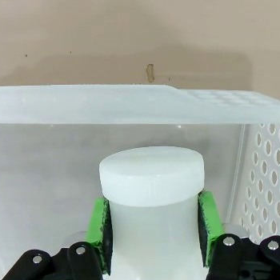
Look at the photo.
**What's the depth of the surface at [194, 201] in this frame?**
Roughly 13.5cm.

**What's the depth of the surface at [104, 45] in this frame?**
Roughly 14.9cm.

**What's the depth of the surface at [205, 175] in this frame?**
Roughly 18.0cm.

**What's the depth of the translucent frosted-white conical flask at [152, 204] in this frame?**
Roughly 12.7cm.

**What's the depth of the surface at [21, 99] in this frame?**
Roughly 8.4cm.

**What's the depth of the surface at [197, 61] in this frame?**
Roughly 15.3cm.

